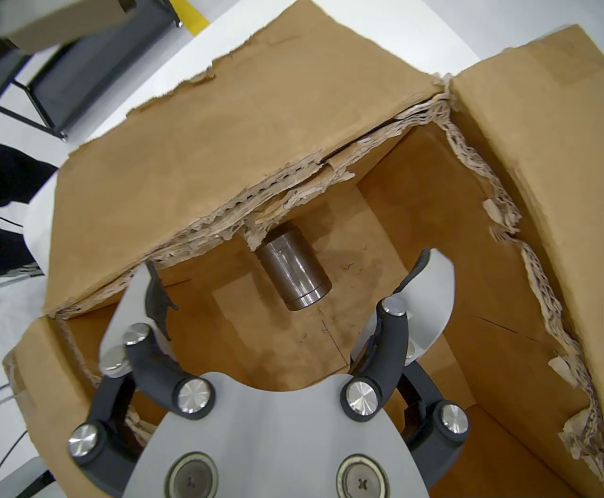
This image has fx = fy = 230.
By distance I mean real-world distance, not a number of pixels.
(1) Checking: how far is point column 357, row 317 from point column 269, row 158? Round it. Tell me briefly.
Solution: Estimated: 22 centimetres.
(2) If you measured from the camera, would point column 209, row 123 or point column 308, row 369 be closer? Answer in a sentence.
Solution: That would be point column 209, row 123.
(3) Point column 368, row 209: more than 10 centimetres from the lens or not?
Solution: Yes
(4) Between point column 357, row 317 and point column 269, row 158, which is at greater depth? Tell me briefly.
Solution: point column 357, row 317
